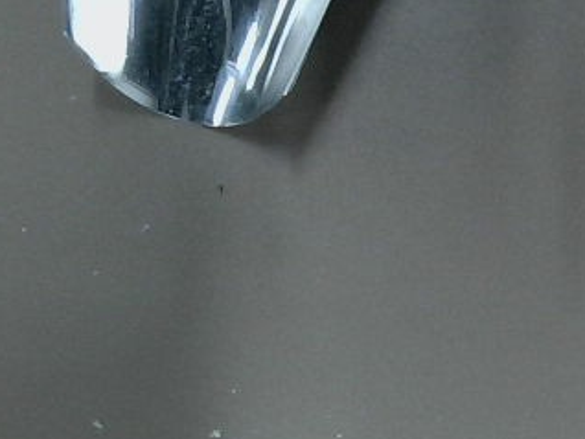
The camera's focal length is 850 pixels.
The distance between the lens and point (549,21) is 27.5 centimetres.
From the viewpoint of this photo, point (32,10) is 28.8 centimetres away.
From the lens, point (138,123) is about 28.3 centimetres away.
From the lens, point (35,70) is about 28.7 centimetres away.
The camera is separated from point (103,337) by 28.0 centimetres.
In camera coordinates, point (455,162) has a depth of 27.4 centimetres.
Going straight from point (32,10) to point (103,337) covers 10.8 centimetres.
